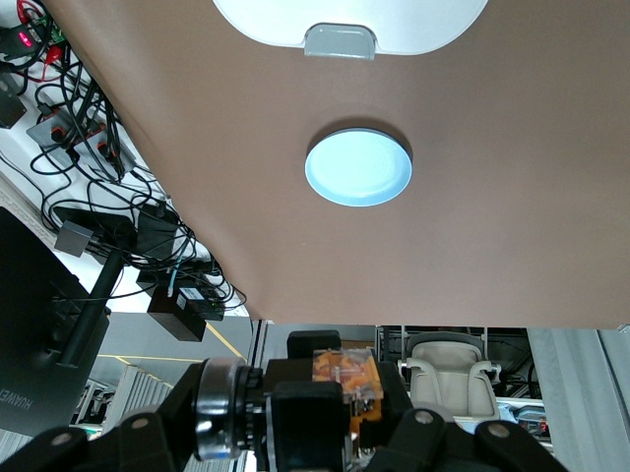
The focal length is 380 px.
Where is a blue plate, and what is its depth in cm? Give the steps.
Location: (358, 167)
Opposite edges: (305, 167), (411, 167)
Size in pixels = 411 − 305 = 106 px
Actual size ≈ 18.9 cm
Depth = focal length × actual size ÷ size in pixels = 380 × 18.9 ÷ 106 = 67.8 cm
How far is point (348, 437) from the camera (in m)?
0.120
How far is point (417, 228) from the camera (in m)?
0.833
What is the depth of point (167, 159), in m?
0.725
